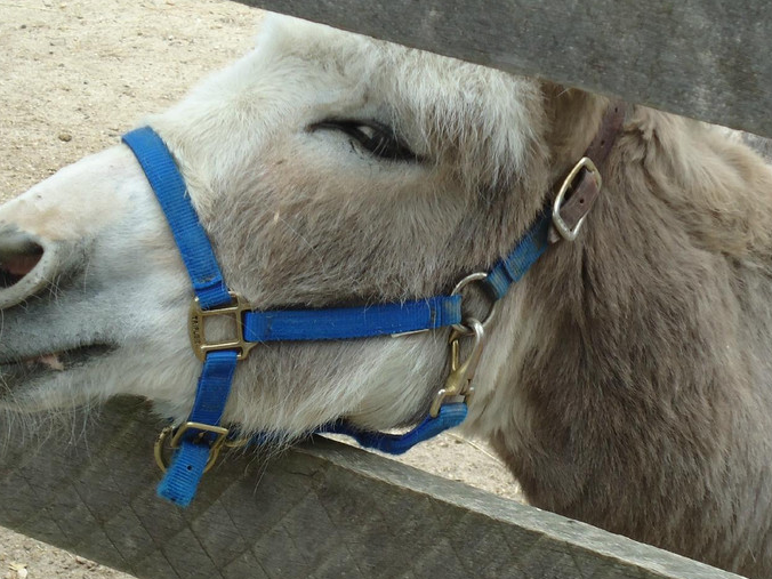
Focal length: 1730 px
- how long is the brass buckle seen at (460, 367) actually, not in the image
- 6.1 centimeters.
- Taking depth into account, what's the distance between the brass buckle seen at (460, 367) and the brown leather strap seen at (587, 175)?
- 13.0 centimeters.
